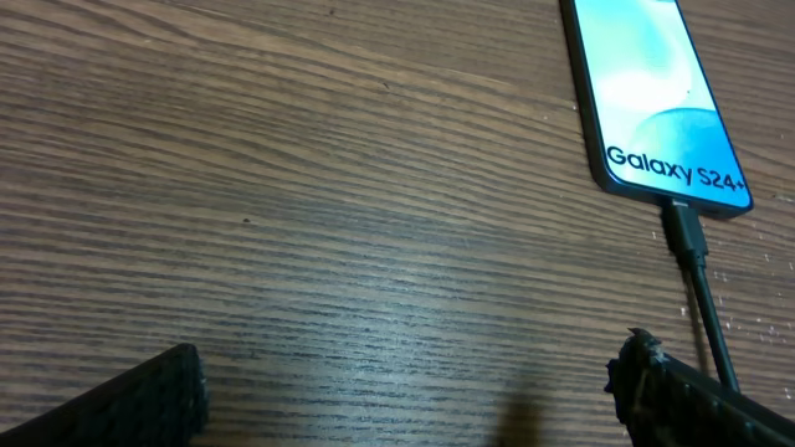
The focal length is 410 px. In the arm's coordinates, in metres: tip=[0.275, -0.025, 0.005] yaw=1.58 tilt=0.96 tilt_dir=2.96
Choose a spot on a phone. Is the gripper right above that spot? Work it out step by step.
Phone: at (661, 150)
Where the gripper would land: (375, 377)
Error right in the picture ≈ 0.120 m
Error up in the picture ≈ 0.095 m
Picture right, in the arm's axes = (cos(yaw), sin(yaw)) = (cos(1.58), sin(1.58)) = (-0.009, 1.000)
Picture up, in the arm's axes = (-sin(yaw), cos(yaw)) = (-1.000, -0.009)
Move = error right * picture right + error up * picture up = 0.120 * (-0.009, 1.000) + 0.095 * (-1.000, -0.009) = (-0.096, 0.119) m
Goal = tip + move = (0.275, -0.025) + (-0.096, 0.119) = (0.179, 0.094) m
Length of the move = sqrt((-0.096)^2 + 0.119^2) = 0.153 m
Lined up (within 0.02 m)? 0.153 >= 0.02, so no
